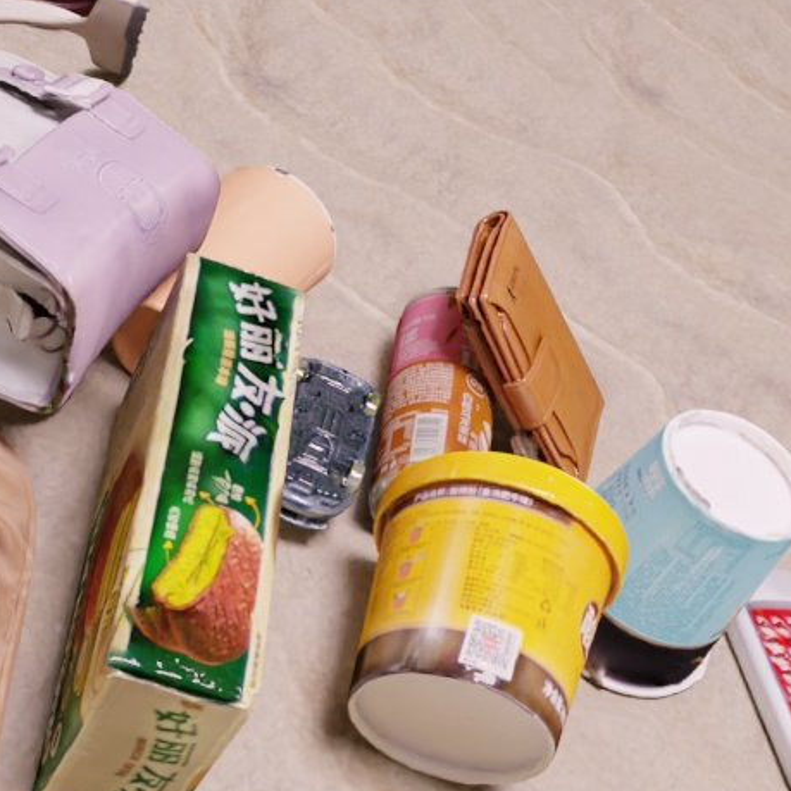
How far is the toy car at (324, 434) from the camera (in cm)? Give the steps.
Edges: (342, 367), (315, 529)
True size ≈ 8.5 cm
Size in pixels = sqrt((342 - 315)^2 + (529 - 367)^2) = 164 px
Focal length ≈ 1580 px
Depth = focal length * true size / size in pixels = 1580 * 8.5 / 164 = 81.9 cm
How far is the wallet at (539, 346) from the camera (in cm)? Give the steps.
Edges: (472, 242), (587, 475)
True size ≈ 13.9 cm
Size in pixels = sqrt((587 - 472)^2 + (475 - 242)^2) = 260 px
Depth = focal length * true size / size in pixels = 1580 * 13.9 / 260 = 84.5 cm
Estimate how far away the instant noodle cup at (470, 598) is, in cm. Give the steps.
Edges: (524, 457), (428, 775)
True size ≈ 15.1 cm
Size in pixels = sqrt((524 - 428)^2 + (775 - 457)^2) = 332 px
Depth = focal length * true size / size in pixels = 1580 * 15.1 / 332 = 71.9 cm
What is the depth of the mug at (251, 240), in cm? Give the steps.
Edges: (111, 339), (335, 237)
True size ≈ 13.0 cm
Size in pixels = sqrt((335 - 111)^2 + (339 - 237)^2) = 246 px
Depth = focal length * true size / size in pixels = 1580 * 13.0 / 246 = 83.5 cm
